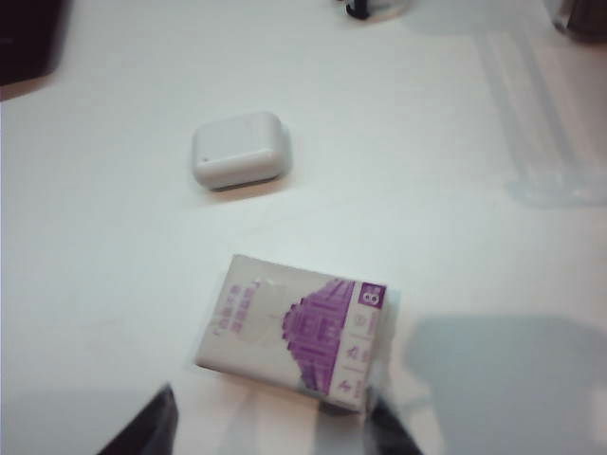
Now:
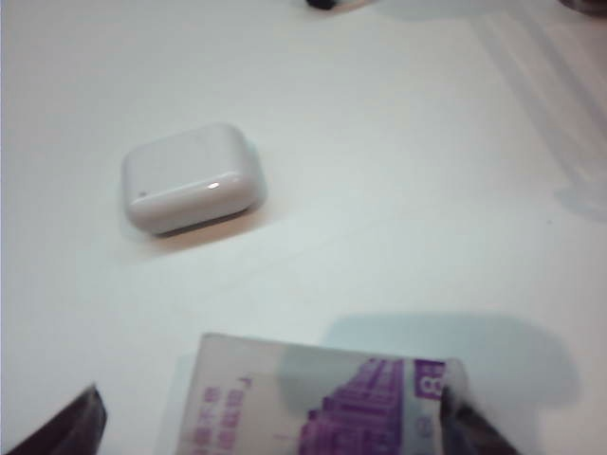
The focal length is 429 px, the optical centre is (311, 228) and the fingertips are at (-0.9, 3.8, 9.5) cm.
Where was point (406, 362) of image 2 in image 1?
[357, 283]
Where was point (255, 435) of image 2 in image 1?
[258, 314]
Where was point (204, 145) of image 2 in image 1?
[250, 127]
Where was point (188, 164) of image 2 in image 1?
[238, 140]
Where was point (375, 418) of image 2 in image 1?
[330, 312]
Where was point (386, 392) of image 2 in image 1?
[340, 298]
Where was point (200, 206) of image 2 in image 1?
[244, 171]
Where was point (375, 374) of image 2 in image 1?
[335, 288]
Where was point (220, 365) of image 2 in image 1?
[242, 273]
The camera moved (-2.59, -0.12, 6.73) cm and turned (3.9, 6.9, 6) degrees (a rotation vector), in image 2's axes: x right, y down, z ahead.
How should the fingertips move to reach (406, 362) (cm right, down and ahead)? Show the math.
Match in image 1: (357, 283)
Lens distortion: small
Corrected for the turn = (357, 283) rotated by (-3.9, -6.9, -6) degrees = (312, 310)
Parallax in x = 312 - 406 = -94 px
Pixels from centre = 312 - 311 = 1 px
Depth = (focal length · move right - pixels from centre · move ahead) / parallax = (429 · (-2.59) - 1 · 6.73) / (-94) = (-1111.11 - 6.73) / (-94) = -1117.84 / (-94) = 11.9 cm
Right of the camera = (x - centre x) · depth / focal length = (406 - 311) · 11.9 / 429 = 2.6 cm
Down from the camera = (y - centre y) · depth / focal length = (362 - 228) · 11.9 / 429 = 3.7 cm
Offset = (right, down, depth) - fingertips = (2.6, 3.7, 11.9) - (-0.9, 3.8, 9.5) = (3.5, -0.1, 2.4) cm
Is that point where the fingertips would close? no
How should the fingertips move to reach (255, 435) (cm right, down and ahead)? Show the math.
Match in image 1: (258, 314)
Lens distortion: small
Corrected for the turn = (258, 314) rotated by (-3.9, -6.9, -6) degrees = (215, 355)
Parallax in y = 355 - 435 = -80 px
Pixels from centre = 355 - 228 = 127 px
Depth = (focal length · move down - pixels from centre · move ahead) / parallax = (429 · (-0.12) - 127 · 6.73) / (-80) = (-51.48 - 854.71) / (-80) = -906.19 / (-80) = 11.3 cm
Right of the camera = (x - centre x) · depth / focal length = (255 - 311) · 11.3 / 429 = -1.5 cm
Down from the camera = (y - centre y) · depth / focal length = (435 - 228) · 11.3 / 429 = 5.5 cm
Offset = (right, down, depth) - fingertips = (-1.5, 5.5, 11.3) - (-0.9, 3.8, 9.5) = (-0.6, 1.7, 1.8) cm
Is that point where the fingertips would close? no
